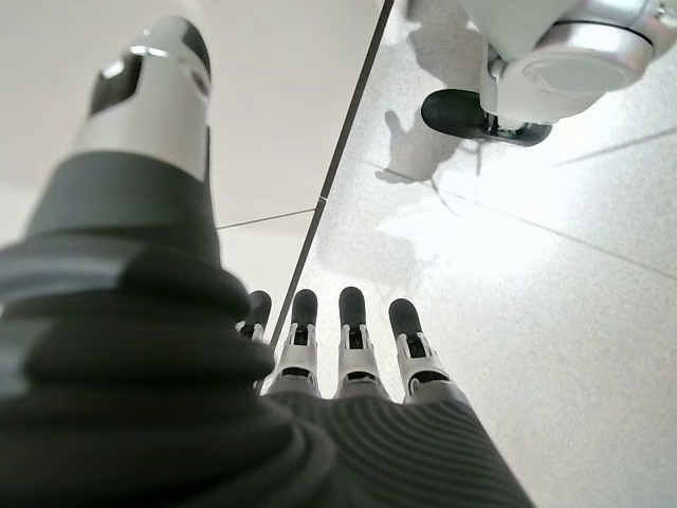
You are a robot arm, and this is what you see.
**Question:** So how far away from us is point (412, 266) in this picture? Answer in centimetres. No need to be exact. Reply in plain English.
**Answer:** The range from the camera to point (412, 266) is 61 cm.

**Question:** So how far away from us is point (316, 216) in this picture? Answer in centimetres. No need to be exact. Reply in plain English.
**Answer:** The range from the camera to point (316, 216) is 64 cm.

**Question:** So how far away from us is point (285, 149) in this picture? Answer in centimetres. No need to be exact. Reply in plain English.
**Answer:** The range from the camera to point (285, 149) is 44 cm.

